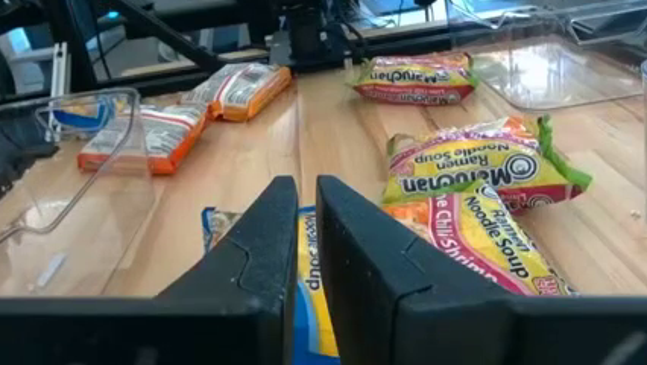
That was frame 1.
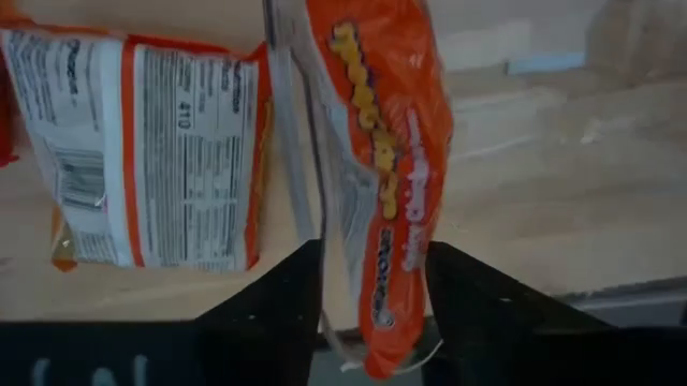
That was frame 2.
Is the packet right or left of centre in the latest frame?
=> Left.
